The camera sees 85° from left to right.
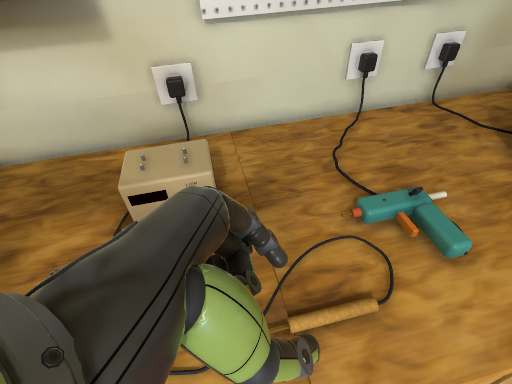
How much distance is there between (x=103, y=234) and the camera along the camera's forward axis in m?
0.476

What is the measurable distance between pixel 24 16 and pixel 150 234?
63.2 cm

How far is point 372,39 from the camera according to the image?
658mm

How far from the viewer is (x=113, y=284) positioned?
0.238 ft

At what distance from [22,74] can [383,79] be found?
811 millimetres

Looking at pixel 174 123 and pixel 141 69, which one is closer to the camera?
pixel 141 69

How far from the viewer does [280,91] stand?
2.264 ft

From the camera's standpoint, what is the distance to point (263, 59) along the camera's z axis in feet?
2.073

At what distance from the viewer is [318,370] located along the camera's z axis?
0.313m

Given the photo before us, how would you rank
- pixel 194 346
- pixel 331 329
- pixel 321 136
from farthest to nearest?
pixel 321 136 → pixel 331 329 → pixel 194 346

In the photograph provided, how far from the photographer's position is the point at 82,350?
0.061 meters

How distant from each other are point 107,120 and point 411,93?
790 millimetres

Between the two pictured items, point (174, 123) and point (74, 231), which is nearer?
point (74, 231)

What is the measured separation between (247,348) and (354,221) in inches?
16.10

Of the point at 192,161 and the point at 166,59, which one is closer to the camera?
the point at 192,161

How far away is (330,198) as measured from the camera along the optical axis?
516 millimetres

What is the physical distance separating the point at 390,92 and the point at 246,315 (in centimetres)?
82.0

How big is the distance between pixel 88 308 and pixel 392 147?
2.205 feet

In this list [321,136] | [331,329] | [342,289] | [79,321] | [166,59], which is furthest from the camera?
[321,136]

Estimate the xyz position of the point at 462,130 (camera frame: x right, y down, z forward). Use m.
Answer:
(0.491, -0.146, 0.669)

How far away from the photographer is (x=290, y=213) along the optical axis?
49.3cm

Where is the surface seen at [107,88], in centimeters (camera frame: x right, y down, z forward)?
(-31.6, -22.0, 59.9)

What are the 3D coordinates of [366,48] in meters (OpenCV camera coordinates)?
(0.259, -0.336, 0.659)
